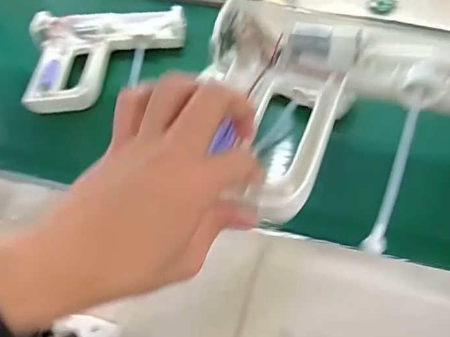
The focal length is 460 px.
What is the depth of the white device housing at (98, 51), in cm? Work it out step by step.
Endpoints: (29, 33), (186, 27)
Physical size: about 23.0 cm
Size in the image = sqrt((186 - 29)^2 + (33 - 27)^2) = 157 px
Depth = focal length * physical size / size in the image = 460 * 23.0 / 157 = 67.4 cm
